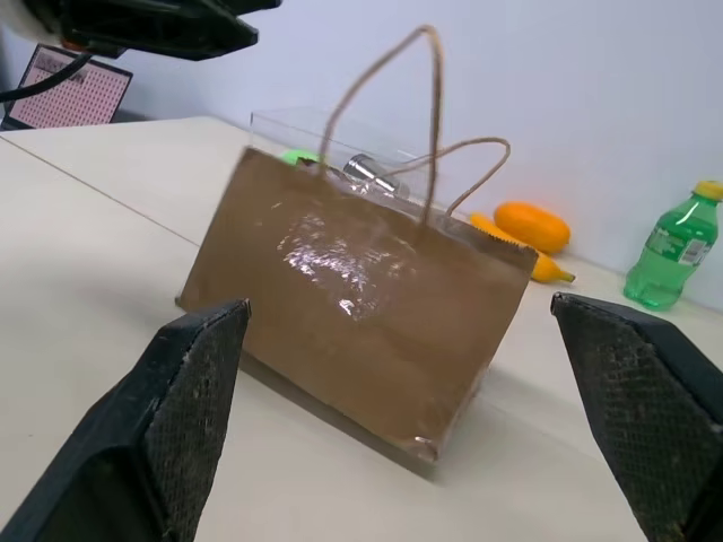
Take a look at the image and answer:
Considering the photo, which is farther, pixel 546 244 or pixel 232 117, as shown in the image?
pixel 232 117

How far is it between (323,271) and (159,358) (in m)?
0.214

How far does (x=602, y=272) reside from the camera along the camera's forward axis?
0.629 metres

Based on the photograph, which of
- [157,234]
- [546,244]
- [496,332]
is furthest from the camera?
[546,244]

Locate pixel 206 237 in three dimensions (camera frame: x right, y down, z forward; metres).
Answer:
(-0.105, -0.023, 0.311)

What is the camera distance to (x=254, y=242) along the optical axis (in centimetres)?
29.7

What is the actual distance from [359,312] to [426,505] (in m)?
0.118

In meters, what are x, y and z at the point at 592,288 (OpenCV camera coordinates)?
(0.307, 0.024, 0.577)

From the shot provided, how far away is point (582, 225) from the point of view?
2.083 ft

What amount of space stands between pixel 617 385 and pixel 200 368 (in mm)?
71

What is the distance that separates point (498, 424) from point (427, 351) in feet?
0.344

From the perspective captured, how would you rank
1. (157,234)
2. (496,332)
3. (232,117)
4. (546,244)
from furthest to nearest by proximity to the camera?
(232,117)
(546,244)
(157,234)
(496,332)

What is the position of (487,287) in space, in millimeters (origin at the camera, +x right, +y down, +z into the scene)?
(75, 10, 256)

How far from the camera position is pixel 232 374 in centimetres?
9.1

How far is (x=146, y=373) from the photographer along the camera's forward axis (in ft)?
0.215

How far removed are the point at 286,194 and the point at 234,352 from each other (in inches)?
8.53

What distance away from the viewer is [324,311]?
0.914 feet

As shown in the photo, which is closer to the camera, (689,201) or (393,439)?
(393,439)

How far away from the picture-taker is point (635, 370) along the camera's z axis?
0.072 metres

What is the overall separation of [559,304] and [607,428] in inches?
1.13

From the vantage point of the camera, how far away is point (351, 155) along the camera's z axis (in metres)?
0.629

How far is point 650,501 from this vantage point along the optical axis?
0.069 m

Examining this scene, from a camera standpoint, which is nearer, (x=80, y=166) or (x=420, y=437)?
(x=420, y=437)
